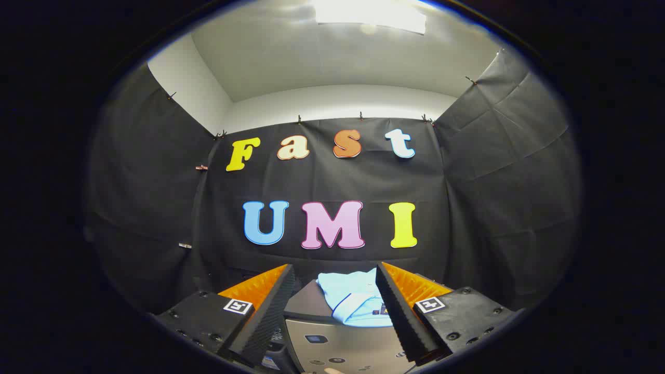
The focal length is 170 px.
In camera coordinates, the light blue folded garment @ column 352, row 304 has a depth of 287 mm.
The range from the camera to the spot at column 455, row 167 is 894 mm.
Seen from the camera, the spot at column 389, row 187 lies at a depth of 1002 mm.
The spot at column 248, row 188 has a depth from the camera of 1076 mm.
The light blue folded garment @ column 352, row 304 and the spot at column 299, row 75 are 2756 mm apart.
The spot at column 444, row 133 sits 986 mm from the camera.
